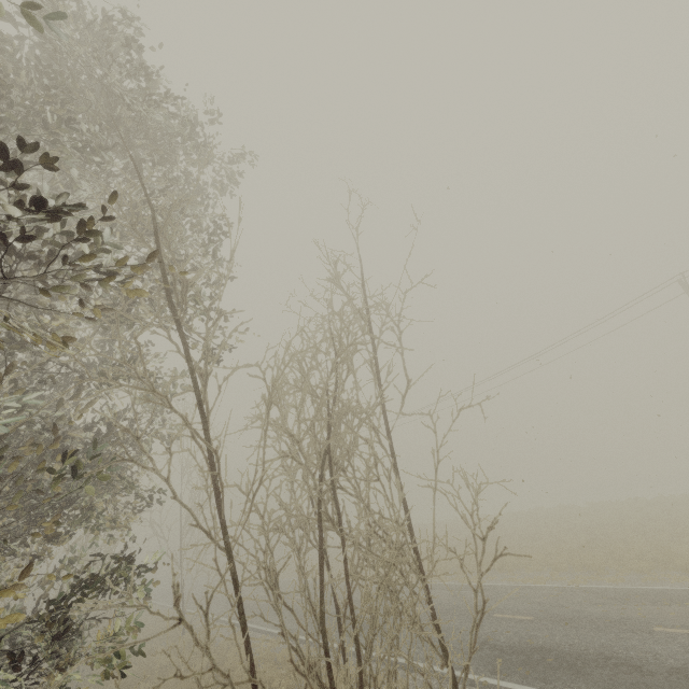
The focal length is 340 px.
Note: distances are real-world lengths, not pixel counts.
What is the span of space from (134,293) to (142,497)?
8.27 m

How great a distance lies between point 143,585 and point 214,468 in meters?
4.40

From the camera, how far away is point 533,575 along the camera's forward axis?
16.9m

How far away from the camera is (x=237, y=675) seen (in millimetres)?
13445

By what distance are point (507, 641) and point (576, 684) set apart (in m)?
2.85

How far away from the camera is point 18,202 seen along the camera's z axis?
256cm

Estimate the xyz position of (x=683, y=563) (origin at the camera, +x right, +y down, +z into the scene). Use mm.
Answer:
(13107, 8481, 13336)

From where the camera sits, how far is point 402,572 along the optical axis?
588 cm

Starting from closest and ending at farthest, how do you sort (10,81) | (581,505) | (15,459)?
(15,459) < (10,81) < (581,505)

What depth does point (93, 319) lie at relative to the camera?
307 centimetres

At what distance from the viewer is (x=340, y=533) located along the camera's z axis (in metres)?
5.76

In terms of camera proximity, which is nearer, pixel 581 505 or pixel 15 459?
pixel 15 459

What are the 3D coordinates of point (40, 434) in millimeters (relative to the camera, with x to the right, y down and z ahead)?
(-5745, 1698, 6508)

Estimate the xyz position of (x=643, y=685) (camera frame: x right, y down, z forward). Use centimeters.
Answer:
(672, 767, 775)

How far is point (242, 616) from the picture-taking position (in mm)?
4641

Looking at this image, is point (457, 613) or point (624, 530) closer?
point (457, 613)

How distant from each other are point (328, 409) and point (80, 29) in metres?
8.91

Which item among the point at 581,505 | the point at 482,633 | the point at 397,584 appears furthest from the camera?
the point at 581,505

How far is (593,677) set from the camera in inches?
330

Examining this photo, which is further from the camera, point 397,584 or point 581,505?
point 581,505
